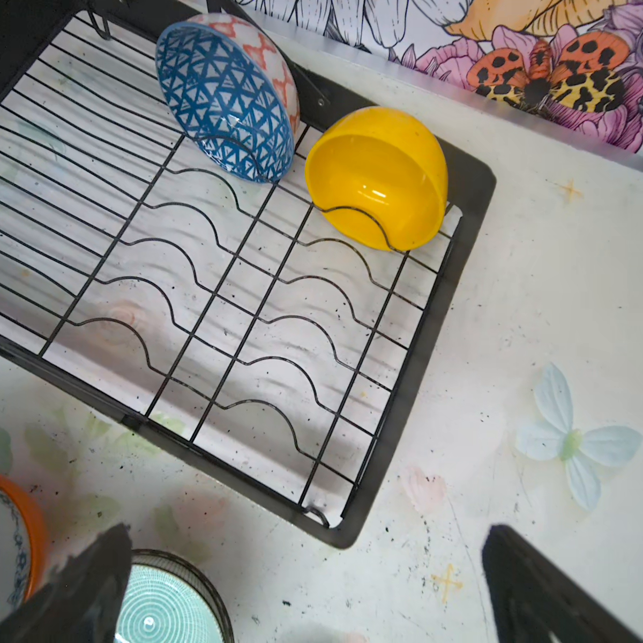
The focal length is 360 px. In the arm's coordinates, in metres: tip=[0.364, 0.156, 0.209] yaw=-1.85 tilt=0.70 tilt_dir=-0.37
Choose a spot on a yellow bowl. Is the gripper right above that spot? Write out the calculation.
Yellow bowl: pixel (374, 166)
Spot straight below the gripper: (286, 469)
Error right in the picture ≈ 0.067 m
Error up in the picture ≈ 0.219 m
Picture right, in the arm's axes = (cos(yaw), sin(yaw)) = (cos(-1.85), sin(-1.85)) = (-0.276, -0.961)
Picture up, in the arm's axes = (-sin(yaw), cos(yaw)) = (0.961, -0.276)
Move = error right * picture right + error up * picture up = 0.067 * (-0.276, -0.961) + 0.219 * (0.961, -0.276) = (0.192, -0.125) m
Target = tip + move = (0.364, 0.156) + (0.192, -0.125) = (0.556, 0.031) m
Length of the move = sqrt(0.192^2 + (-0.125)^2) = 0.229 m
Lined up (within 0.02 m)? 0.229 >= 0.02, so no
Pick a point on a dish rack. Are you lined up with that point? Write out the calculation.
Dish rack: pixel (24, 199)
Spot straight below the gripper: (286, 469)
Error right in the picture ≈ -0.224 m
Error up in the picture ≈ 0.209 m
Picture right, in the arm's axes = (cos(yaw), sin(yaw)) = (cos(-1.85), sin(-1.85)) = (-0.276, -0.961)
Picture up, in the arm's axes = (-sin(yaw), cos(yaw)) = (0.961, -0.276)
Move = error right * picture right + error up * picture up = -0.224 * (-0.276, -0.961) + 0.209 * (0.961, -0.276) = (0.263, 0.158) m
Target = tip + move = (0.364, 0.156) + (0.263, 0.158) = (0.627, 0.314) m
Length of the move = sqrt(0.263^2 + 0.158^2) = 0.307 m
Lined up (within 0.02 m)? 0.307 >= 0.02, so no
